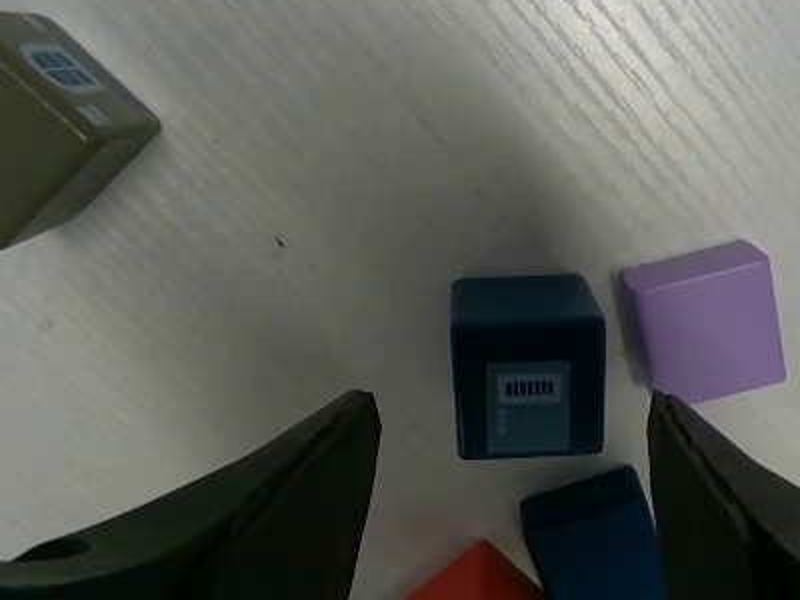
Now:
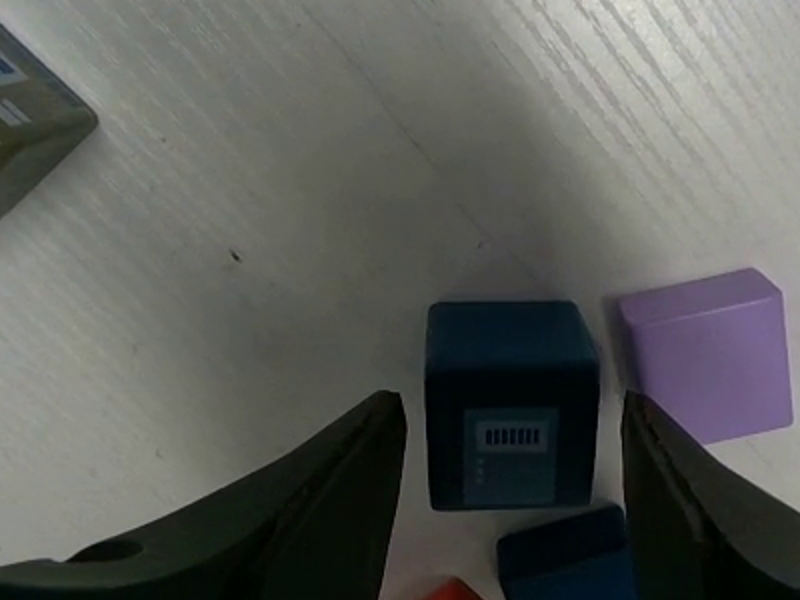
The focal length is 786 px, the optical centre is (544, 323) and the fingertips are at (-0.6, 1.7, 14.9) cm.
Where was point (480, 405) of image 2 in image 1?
[500, 360]
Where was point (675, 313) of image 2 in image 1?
[672, 279]
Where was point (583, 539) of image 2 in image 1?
[600, 495]
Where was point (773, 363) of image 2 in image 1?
[763, 321]
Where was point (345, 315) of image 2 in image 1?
[377, 292]
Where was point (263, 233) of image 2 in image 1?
[304, 221]
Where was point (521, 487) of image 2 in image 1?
[539, 434]
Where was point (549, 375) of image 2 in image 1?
[560, 331]
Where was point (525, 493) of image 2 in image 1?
[543, 440]
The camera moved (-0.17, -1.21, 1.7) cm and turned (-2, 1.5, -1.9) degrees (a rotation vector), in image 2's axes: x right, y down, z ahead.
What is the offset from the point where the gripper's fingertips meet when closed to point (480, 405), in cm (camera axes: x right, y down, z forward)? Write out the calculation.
In image 1: (500, 360)
Lens distortion: small
With the camera's turn undone = (500, 360) rotated by (2, -1.5, 1.9) degrees = (479, 331)
Shift in y = 331 - 405 = -74 px
Pixels from centre = 331 - 323 = 8 px
Depth = (focal length × move down - pixels from centre × move ahead) / shift = (786 × (-1.21) - 8 × 1.7) / (-74) = (-951.06 - 13.6) / (-74) = -964.66 / (-74) = 13.0 cm
Right of the camera = (x - centre x) × depth / focal length = (480 - 544) × 13.0 / 786 = -1.1 cm
Down from the camera = (y - centre y) × depth / focal length = (405 - 323) × 13.0 / 786 = 1.4 cm
From the fingertips = (right, down, depth) - fingertips = (-1.1, 1.4, 13.0) - (-0.6, 1.7, 14.9) = (-0.5, -0.3, -1.9) cm
Between the fingers? maybe
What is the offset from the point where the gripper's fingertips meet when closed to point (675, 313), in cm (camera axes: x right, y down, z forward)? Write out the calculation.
In image 1: (672, 279)
Lens distortion: small
With the camera's turn undone = (672, 279) rotated by (2, -1.5, 1.9) degrees = (653, 256)
Shift in y = 256 - 313 = -57 px
Pixels from centre = 256 - 323 = -67 px
Depth = (focal length × move down - pixels from centre × move ahead) / shift = (786 × (-1.21) - (-67) × 1.7) / (-57) = (-951.06 - (-113.9)) / (-57) = -837.16 / (-57) = 14.7 cm
Right of the camera = (x - centre x) × depth / focal length = (675 - 544) × 14.7 / 786 = 2.4 cm
Down from the camera = (y - centre y) × depth / focal length = (313 - 323) × 14.7 / 786 = -0.2 cm
From the fingertips = (right, down, depth) - fingertips = (2.4, -0.2, 14.7) - (-0.6, 1.7, 14.9) = (3.0, -1.9, -0.2) cm
Between the fingers? maybe
